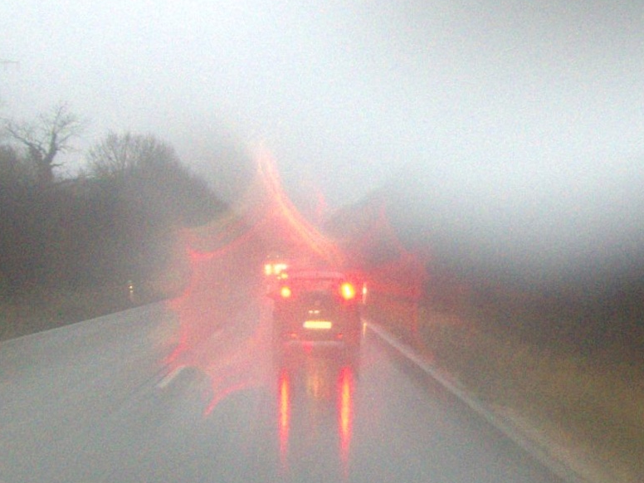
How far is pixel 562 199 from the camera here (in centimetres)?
3256

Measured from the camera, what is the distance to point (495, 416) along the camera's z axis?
14111 millimetres

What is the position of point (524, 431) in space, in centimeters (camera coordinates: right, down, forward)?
(203, 181, 1339)

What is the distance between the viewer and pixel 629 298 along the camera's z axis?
80.7ft

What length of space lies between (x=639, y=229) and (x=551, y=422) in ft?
44.9

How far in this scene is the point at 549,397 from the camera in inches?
630

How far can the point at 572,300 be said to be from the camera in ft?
106

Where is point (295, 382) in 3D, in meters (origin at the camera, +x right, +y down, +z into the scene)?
(-0.47, 2.42, 24.10)

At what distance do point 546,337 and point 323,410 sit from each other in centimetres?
1272

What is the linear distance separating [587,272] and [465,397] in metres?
15.2

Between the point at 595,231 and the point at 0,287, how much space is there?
2006 centimetres

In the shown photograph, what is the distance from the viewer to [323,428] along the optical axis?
24013mm

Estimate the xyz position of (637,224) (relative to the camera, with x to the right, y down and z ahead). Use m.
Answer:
(6.38, -0.32, 27.07)

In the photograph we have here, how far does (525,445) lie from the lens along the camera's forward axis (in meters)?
12.1

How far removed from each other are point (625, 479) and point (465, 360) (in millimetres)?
11684

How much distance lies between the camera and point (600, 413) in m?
14.6

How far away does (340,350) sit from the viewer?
24181 mm
